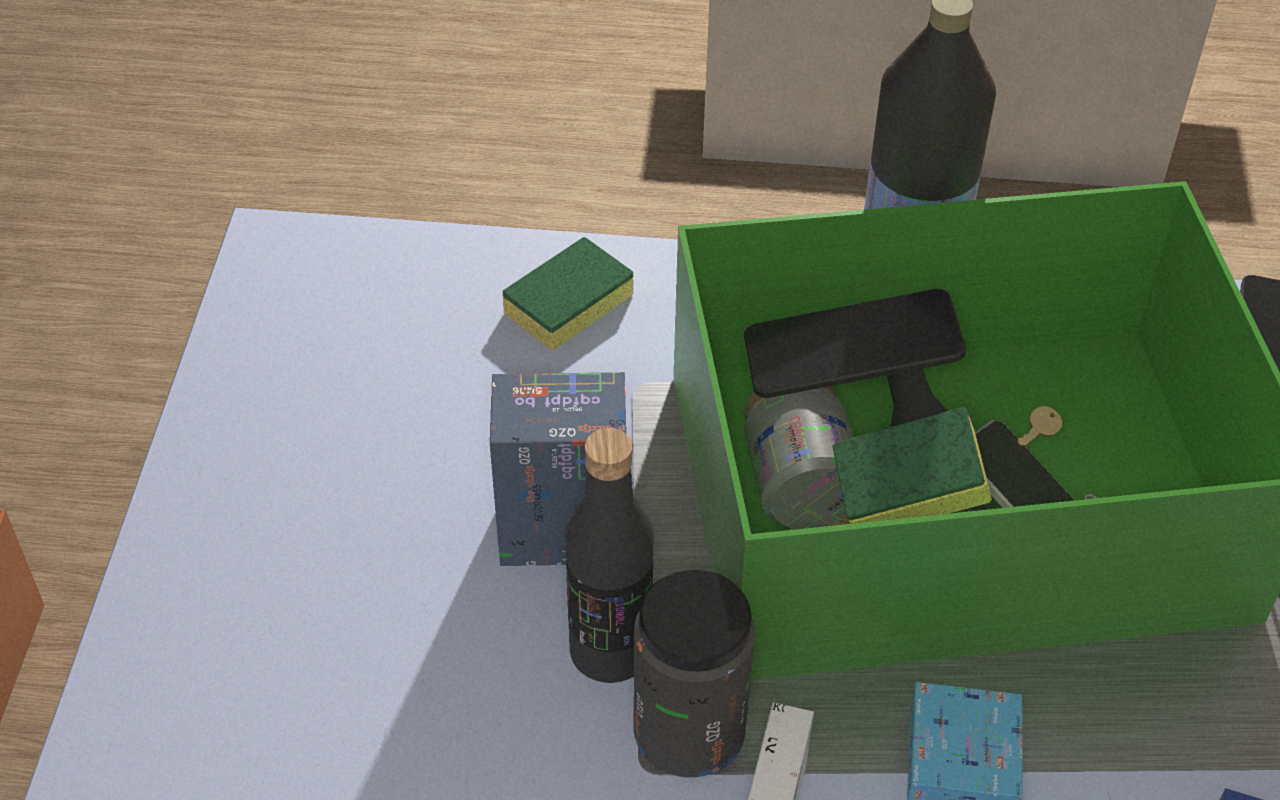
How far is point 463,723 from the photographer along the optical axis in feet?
4.27

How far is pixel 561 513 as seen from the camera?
134.5cm

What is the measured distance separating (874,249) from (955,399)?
155mm

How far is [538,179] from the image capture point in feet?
10.02

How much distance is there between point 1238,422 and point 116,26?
2494 mm

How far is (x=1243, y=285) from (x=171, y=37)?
2.26 m

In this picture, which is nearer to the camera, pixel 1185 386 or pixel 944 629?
pixel 944 629

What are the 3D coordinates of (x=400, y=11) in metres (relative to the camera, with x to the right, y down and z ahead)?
(-0.437, -0.709, 3.351)

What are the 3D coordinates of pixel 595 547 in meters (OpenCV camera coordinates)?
(-0.029, 0.097, 1.213)

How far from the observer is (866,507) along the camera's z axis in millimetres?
1257

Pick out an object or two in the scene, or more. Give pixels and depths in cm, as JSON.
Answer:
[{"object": "sponge", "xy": [912, 469], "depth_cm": 126.1}]

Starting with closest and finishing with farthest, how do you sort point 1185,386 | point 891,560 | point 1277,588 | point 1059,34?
point 891,560
point 1277,588
point 1185,386
point 1059,34

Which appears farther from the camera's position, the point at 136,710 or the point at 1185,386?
the point at 1185,386

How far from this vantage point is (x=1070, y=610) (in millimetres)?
1313

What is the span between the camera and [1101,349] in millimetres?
1539

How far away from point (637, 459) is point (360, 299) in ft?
0.98

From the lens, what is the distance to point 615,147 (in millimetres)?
3107

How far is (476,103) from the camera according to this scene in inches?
125.23
